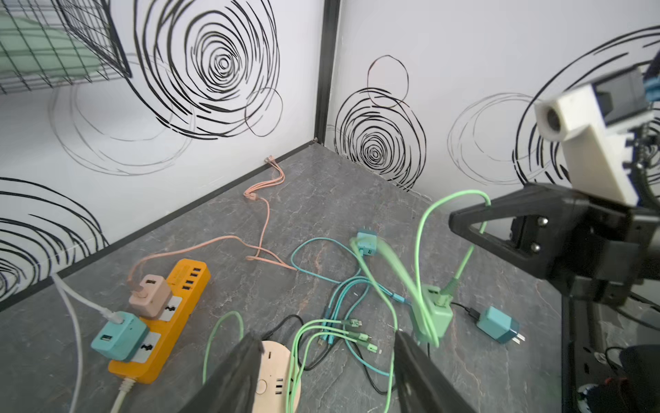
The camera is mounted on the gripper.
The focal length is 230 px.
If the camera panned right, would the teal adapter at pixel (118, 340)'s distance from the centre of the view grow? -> yes
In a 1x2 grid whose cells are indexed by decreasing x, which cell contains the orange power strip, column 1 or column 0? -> column 1
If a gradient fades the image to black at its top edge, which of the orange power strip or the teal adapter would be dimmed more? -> the orange power strip
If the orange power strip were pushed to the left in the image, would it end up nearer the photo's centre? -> no
